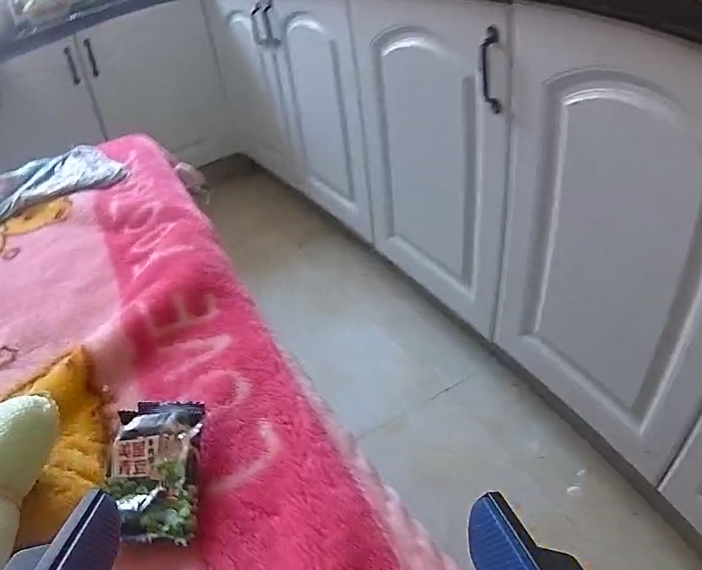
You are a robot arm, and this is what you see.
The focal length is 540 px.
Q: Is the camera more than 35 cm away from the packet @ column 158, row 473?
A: No
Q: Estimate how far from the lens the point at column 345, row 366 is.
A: Around 107.8 cm
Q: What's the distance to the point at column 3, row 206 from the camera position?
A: Around 52.7 cm
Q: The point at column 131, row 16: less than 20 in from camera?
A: No
